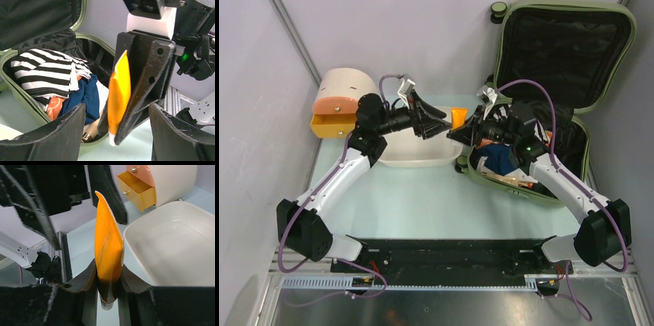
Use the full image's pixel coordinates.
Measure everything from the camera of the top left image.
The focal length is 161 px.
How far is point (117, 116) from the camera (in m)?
0.17
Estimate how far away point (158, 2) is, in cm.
15.6
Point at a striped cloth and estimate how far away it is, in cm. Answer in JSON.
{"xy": [47, 72], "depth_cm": 45.9}
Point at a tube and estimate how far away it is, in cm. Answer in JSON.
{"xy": [119, 94], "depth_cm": 16.0}
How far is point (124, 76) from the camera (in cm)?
16.2
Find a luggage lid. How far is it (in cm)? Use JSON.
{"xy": [27, 8], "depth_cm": 49.5}
